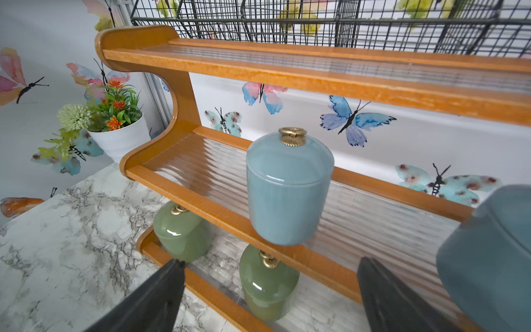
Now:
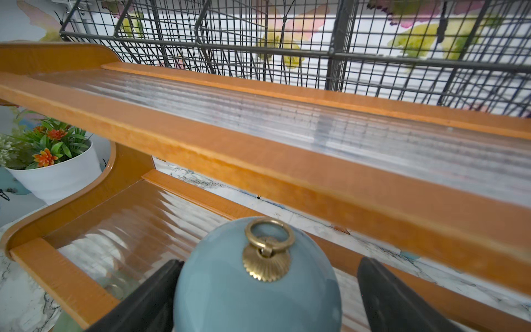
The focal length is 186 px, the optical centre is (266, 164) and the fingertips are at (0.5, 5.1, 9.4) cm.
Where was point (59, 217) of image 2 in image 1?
[148, 153]
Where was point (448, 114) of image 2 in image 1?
[417, 55]
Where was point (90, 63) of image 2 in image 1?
[162, 40]
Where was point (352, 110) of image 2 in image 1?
[350, 58]
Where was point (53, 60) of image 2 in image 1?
[143, 39]
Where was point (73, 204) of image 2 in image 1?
[155, 145]
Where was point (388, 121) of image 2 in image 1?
[372, 62]
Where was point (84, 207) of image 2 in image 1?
[160, 149]
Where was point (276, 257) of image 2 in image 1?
[297, 137]
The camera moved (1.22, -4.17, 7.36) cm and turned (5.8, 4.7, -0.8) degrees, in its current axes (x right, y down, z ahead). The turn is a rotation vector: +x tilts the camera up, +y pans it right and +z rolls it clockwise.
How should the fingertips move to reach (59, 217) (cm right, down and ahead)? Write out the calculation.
Same point in image 1: (148, 153)
Lens distortion: small
Without the rotation = (148, 153) rotated by (-5.8, -4.7, 0.8) degrees = (126, 170)
Parallax in x = 126 - 59 = 67 px
Pixels from centre = 126 - 266 = -140 px
Depth = (focal length × move right - pixels from centre × move ahead) / parallax = (186 × 1.22 - (-140) × 7.36) / 67 = (226.92 - (-1030.4)) / 67 = 1257.32 / 67 = 18.8 cm
Right of the camera ≈ -21.0 cm
Down from the camera ≈ 4.9 cm
From the fingertips = (right, down, depth) - fingertips = (-21.0, 4.9, 18.8) - (0.5, 5.1, 9.4) = (-21.5, -0.2, 9.4) cm
Would closing now pinch that exact spot? no
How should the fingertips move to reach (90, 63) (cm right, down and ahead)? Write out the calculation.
Same point in image 1: (162, 40)
Lens distortion: small
Without the rotation = (162, 40) rotated by (-5.8, -4.7, 0.8) degrees = (150, 59)
Parallax in x = 150 - 90 = 60 px
Pixels from centre = 150 - 266 = -116 px
Depth = (focal length × move right - pixels from centre × move ahead) / parallax = (186 × 1.22 - (-116) × 7.36) / 60 = (226.92 - (-853.76)) / 60 = 1080.68 / 60 = 18.0 cm
Right of the camera ≈ -17.1 cm
Down from the camera ≈ -9.1 cm
From the fingertips = (right, down, depth) - fingertips = (-17.1, -9.1, 18.0) - (0.5, 5.1, 9.4) = (-17.6, -14.2, 8.6) cm
Would closing now pinch that exact spot? no
